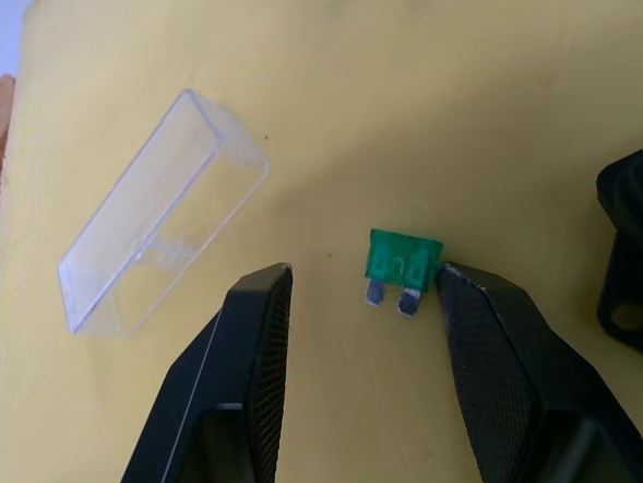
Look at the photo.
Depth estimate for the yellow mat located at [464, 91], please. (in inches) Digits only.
4.3
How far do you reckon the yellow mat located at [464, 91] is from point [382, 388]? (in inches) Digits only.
3.0
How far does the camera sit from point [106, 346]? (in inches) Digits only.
6.6
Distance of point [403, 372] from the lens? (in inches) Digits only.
3.8
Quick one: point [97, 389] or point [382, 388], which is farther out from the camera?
point [97, 389]
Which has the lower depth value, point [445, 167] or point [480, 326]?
point [480, 326]
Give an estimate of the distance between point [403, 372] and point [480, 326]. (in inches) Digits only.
1.2
